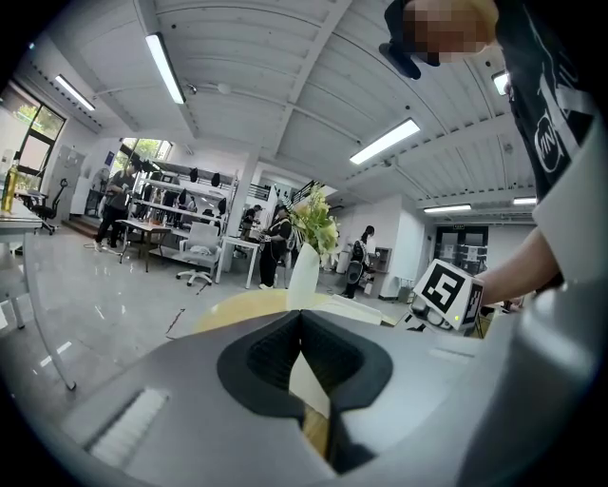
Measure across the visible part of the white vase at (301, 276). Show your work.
Physical size ≈ 7.0 cm
Edges: (292, 274), (317, 281)
Size in pixels = √((317 - 292)² + (281 - 274)²) = 26 px
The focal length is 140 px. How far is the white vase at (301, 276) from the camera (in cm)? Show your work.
Distance = focal length · physical size / size in pixels = 140 · 7.0 / 26 = 37.7 cm
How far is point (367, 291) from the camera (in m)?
3.421
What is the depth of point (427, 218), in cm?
391.3
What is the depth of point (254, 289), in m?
2.403
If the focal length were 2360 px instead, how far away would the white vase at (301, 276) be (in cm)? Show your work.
Distance = focal length · physical size / size in pixels = 2360 · 7.0 / 26 = 635.4 cm
